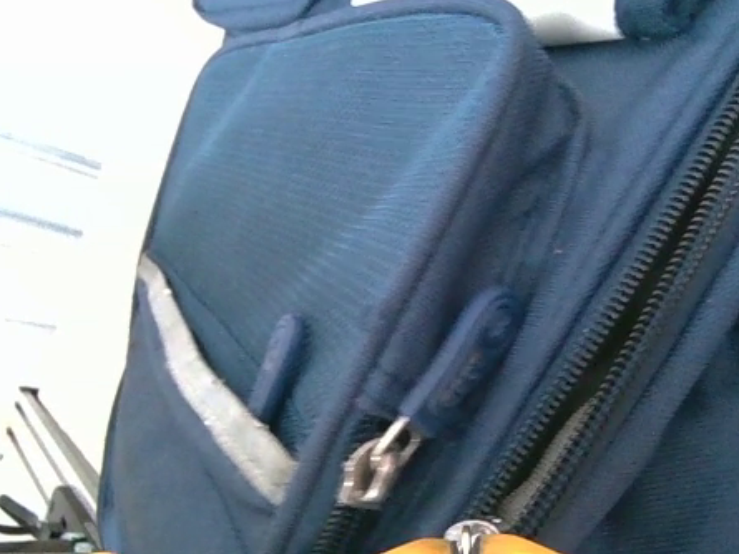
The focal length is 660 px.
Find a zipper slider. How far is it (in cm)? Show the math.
Location: (479, 342)
Edges: (413, 388), (458, 424)
Size in pixels = √((458 − 413)² + (424 − 388)²) = 58 px
Actual size ≈ 1.0 cm
Distance = focal length × actual size / size in pixels = 660 × 1.0 / 58 = 11.4 cm
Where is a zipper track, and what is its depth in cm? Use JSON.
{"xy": [675, 251], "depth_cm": 10.9}
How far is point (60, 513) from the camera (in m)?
0.52
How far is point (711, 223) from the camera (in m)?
0.11
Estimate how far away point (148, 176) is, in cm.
54.3
